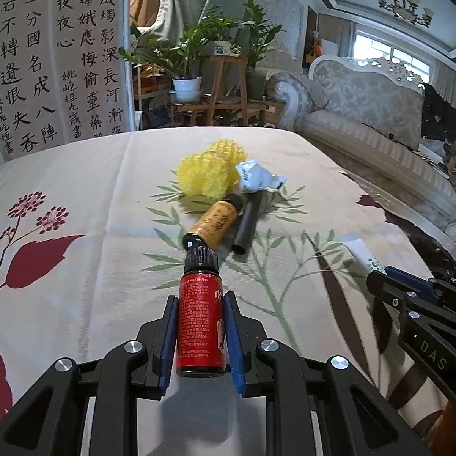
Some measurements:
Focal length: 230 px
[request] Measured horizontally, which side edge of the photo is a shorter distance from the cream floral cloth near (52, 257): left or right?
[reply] Left
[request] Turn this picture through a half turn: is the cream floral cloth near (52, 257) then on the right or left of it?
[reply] Right
